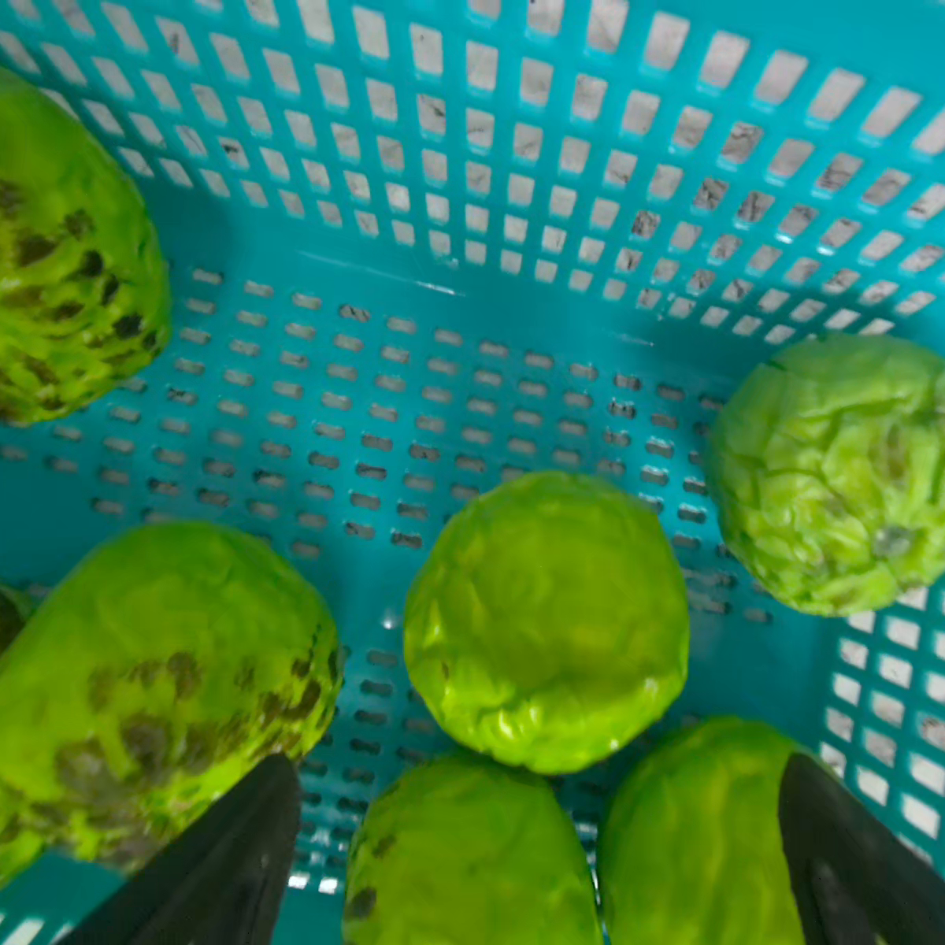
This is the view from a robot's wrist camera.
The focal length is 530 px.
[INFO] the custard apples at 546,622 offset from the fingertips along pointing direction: 0.028 meters
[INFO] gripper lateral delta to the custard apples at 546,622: 0.004 meters right
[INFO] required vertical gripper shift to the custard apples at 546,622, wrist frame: 0.010 meters up
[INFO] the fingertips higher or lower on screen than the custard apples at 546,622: lower
